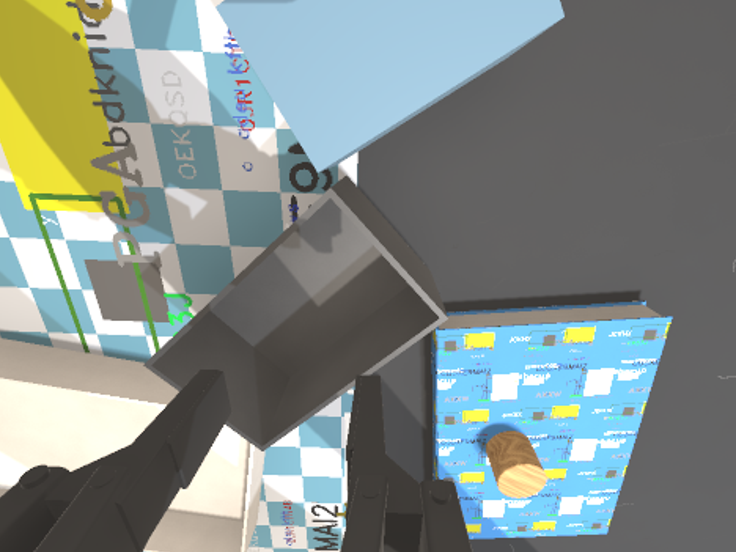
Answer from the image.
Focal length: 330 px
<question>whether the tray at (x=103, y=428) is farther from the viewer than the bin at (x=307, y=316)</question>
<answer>yes</answer>
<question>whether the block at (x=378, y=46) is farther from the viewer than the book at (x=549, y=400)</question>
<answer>no</answer>
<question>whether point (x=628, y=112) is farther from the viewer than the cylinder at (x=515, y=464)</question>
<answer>no</answer>
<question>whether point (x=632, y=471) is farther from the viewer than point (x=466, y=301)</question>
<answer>yes</answer>
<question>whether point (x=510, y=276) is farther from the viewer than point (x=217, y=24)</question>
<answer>yes</answer>
